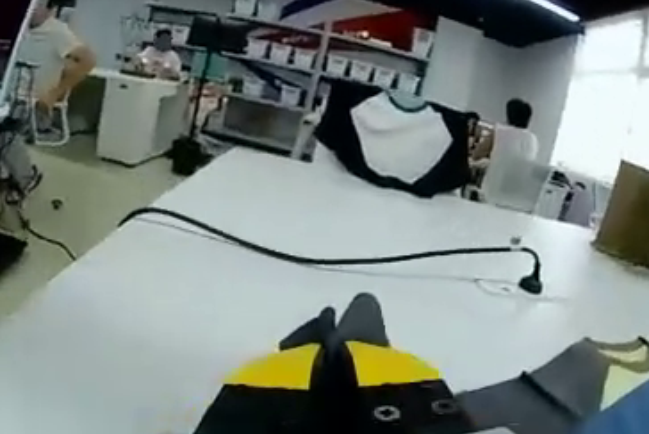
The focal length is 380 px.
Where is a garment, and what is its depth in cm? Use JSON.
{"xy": [402, 145], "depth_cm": 107.8}
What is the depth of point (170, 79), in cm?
377.7
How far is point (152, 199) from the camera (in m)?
2.389
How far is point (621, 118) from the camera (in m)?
2.782
